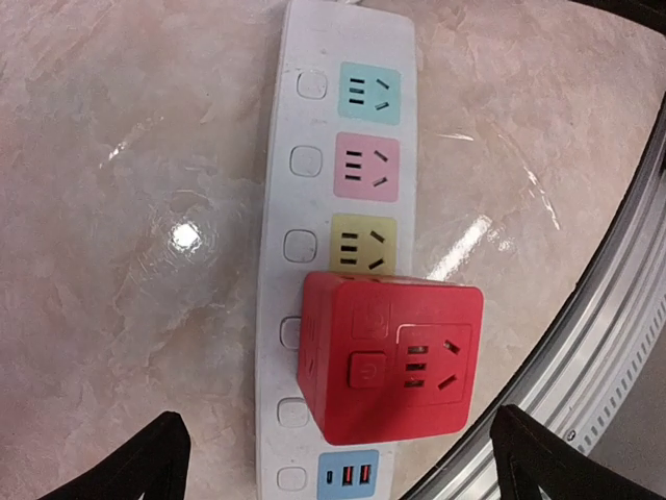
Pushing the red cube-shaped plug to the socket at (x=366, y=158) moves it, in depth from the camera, farther
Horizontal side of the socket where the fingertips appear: left
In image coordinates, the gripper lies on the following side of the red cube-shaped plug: left.
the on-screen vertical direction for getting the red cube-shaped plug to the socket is up
